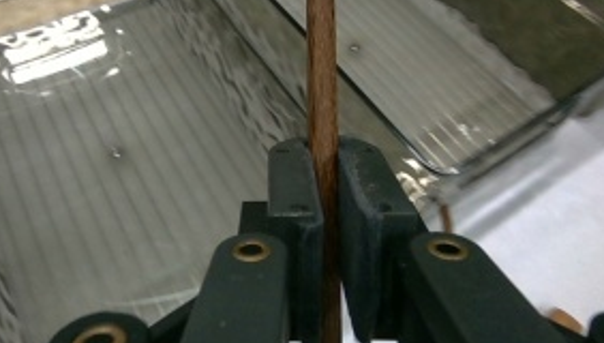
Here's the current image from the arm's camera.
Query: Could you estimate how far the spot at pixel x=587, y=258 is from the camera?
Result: Depth: 271 mm.
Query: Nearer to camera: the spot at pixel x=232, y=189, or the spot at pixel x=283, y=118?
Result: It looks like the spot at pixel x=283, y=118 is nearer.
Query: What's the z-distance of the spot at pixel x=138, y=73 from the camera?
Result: That's 304 mm.
